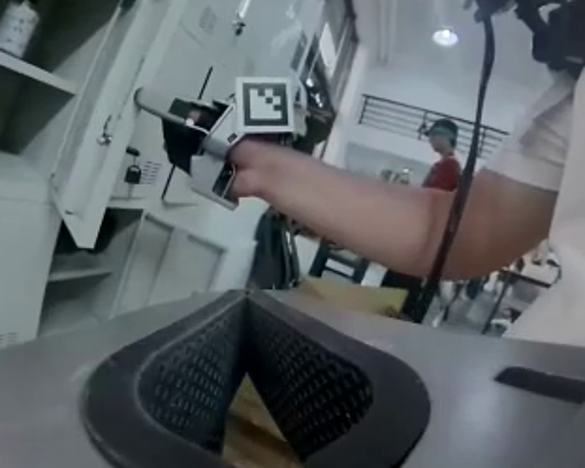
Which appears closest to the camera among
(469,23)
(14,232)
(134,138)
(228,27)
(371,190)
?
(371,190)

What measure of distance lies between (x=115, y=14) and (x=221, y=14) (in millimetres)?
365

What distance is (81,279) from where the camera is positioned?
0.81m

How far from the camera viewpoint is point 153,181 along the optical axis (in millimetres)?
690

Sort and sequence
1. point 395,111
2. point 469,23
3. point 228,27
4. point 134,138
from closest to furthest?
point 134,138, point 228,27, point 469,23, point 395,111

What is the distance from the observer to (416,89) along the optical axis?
235.95 inches

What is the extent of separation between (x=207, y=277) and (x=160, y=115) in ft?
1.79

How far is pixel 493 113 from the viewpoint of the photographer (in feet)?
17.74

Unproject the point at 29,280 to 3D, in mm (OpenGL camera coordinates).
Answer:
(-533, -135, -458)

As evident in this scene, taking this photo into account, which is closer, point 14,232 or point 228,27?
point 14,232

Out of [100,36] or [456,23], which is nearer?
[100,36]

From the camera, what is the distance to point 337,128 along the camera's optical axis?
20.176 feet

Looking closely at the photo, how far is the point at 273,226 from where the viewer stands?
1444 mm

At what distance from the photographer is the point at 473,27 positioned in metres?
4.24

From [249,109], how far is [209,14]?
567 millimetres

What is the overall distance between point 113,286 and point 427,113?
702.2cm

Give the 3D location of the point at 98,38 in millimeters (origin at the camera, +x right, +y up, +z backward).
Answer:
(-368, 362, -376)

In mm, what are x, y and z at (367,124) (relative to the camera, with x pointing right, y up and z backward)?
(1855, 2498, -6431)

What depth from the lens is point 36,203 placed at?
0.41 meters

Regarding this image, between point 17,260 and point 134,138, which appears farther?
point 134,138

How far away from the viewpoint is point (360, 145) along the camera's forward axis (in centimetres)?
653.3

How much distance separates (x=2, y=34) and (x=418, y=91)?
24.043ft

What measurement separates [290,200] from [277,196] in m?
0.02
